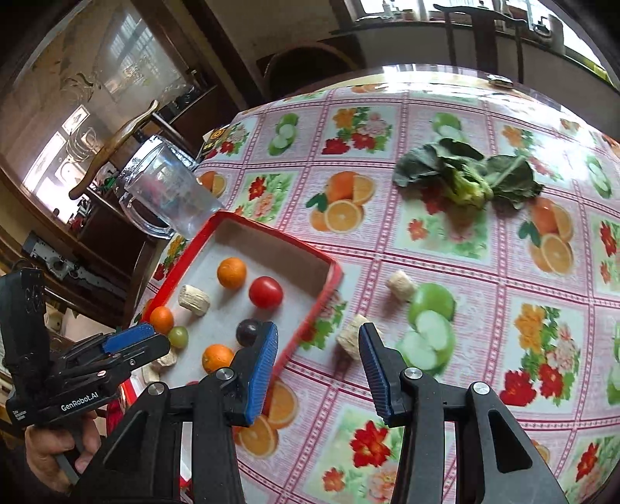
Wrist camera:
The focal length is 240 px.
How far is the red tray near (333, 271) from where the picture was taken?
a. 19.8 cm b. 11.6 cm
a.
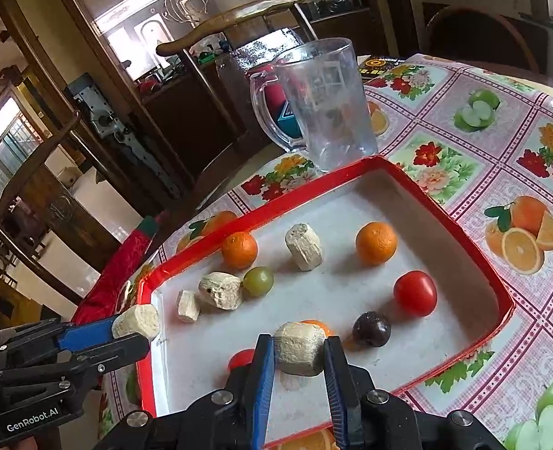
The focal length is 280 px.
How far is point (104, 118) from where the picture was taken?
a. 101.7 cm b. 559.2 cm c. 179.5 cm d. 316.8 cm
a.
